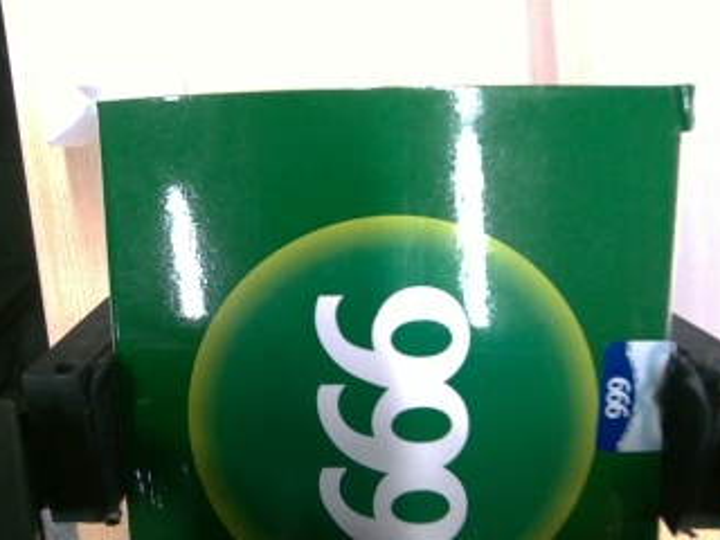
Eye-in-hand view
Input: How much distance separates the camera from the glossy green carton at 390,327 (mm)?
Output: around 67 mm
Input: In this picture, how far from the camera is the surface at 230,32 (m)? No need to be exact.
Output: around 0.22 m
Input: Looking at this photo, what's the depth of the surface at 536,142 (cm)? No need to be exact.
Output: around 7 cm
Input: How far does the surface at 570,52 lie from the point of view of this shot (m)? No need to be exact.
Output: around 0.25 m
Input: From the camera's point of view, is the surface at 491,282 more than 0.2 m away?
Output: no
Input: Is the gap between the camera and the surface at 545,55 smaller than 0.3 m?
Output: yes
